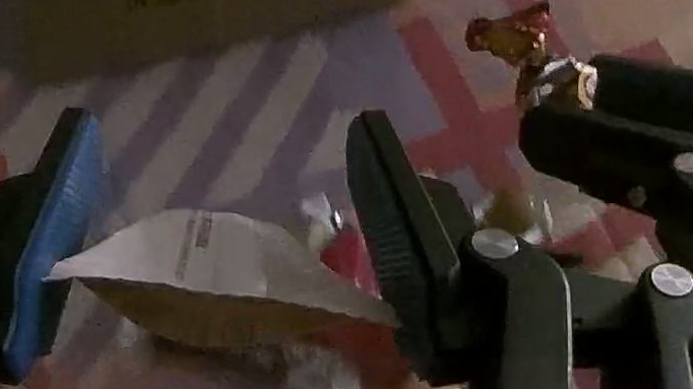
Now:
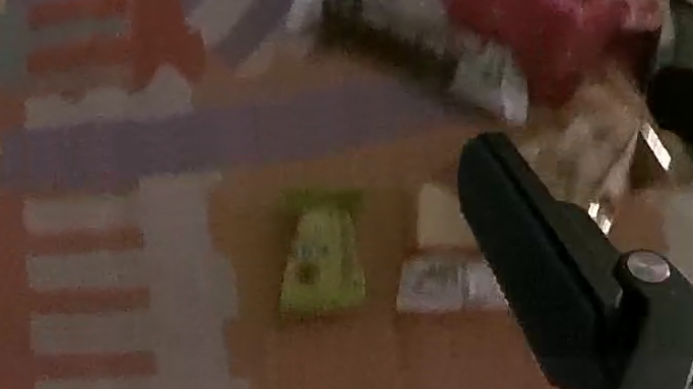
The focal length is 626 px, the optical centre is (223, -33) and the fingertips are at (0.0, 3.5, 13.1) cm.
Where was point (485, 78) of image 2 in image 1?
[314, 381]
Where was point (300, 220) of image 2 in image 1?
out of view
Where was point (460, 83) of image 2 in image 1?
[291, 386]
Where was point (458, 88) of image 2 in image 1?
out of view
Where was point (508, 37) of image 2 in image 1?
[337, 338]
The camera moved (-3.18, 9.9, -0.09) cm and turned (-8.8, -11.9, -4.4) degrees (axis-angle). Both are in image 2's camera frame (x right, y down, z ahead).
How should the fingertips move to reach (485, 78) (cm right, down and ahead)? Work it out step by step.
Match in image 1: (314, 381)
Lens distortion: too large to triangulate
Depth by eye ≈ 23.4 cm
Right of the camera ≈ 10.6 cm
Down from the camera ≈ 4.5 cm
From the fingertips = (right, down, depth) - fingertips = (10.6, 4.5, 23.4) - (0.0, 3.5, 13.1) = (10.6, 1.0, 10.3) cm
Would the fingertips close on that exact spot? no
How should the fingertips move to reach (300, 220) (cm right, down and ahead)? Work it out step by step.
Match in image 1: out of view, so can't triangulate
Depth by eye ≈ 21.5 cm
Right of the camera ≈ 2.8 cm
Down from the camera ≈ 9.3 cm
From the fingertips = (right, down, depth) - fingertips = (2.8, 9.3, 21.5) - (0.0, 3.5, 13.1) = (2.8, 5.8, 8.4) cm
Would the fingertips close on that exact spot? no
